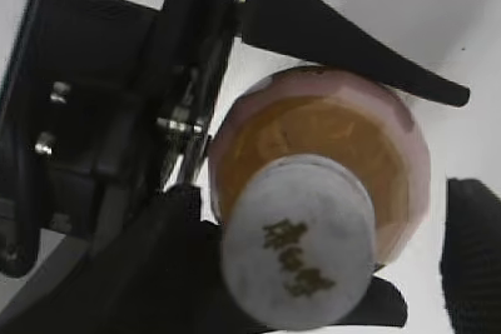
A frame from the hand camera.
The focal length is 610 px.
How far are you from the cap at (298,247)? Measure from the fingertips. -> The gap is 15 mm.
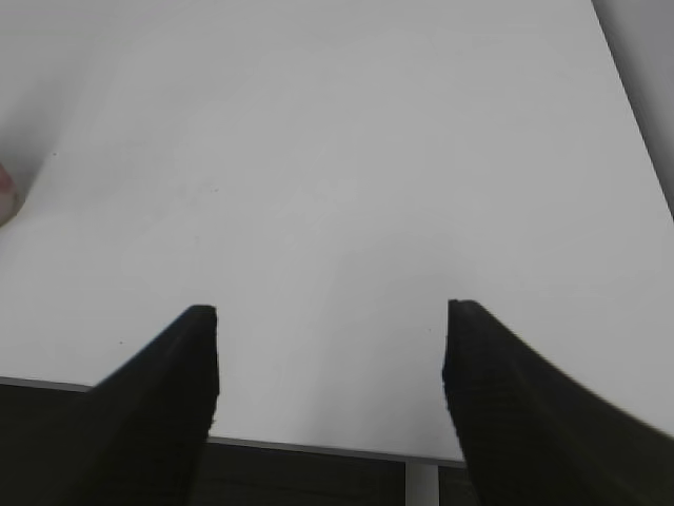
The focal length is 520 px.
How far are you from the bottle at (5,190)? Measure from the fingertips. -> The gap is 409 mm.
